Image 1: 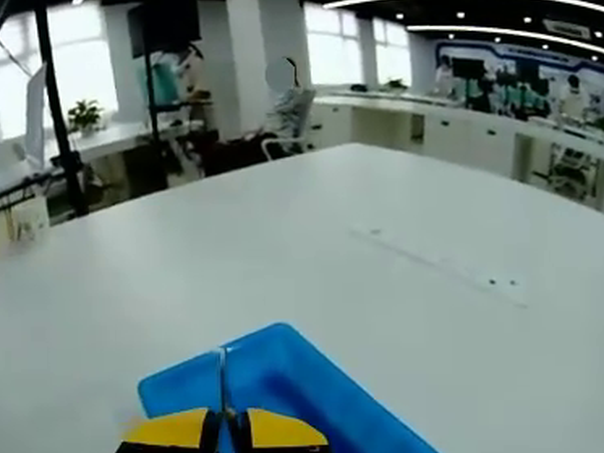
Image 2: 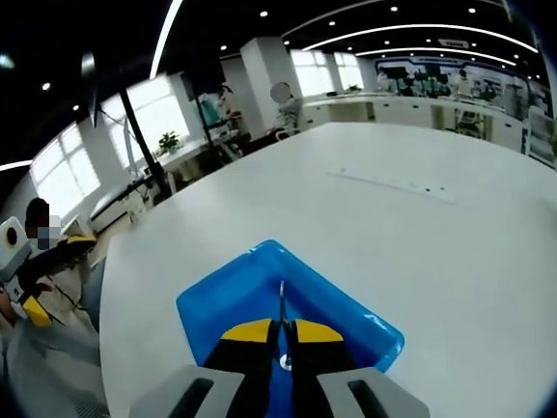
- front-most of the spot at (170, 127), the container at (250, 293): the container at (250, 293)
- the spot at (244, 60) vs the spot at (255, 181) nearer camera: the spot at (255, 181)
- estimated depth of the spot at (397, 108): 75.2 in
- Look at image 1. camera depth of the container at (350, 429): 7.9 in
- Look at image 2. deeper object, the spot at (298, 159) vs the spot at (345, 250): the spot at (298, 159)
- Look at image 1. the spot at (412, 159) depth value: 38.5 in
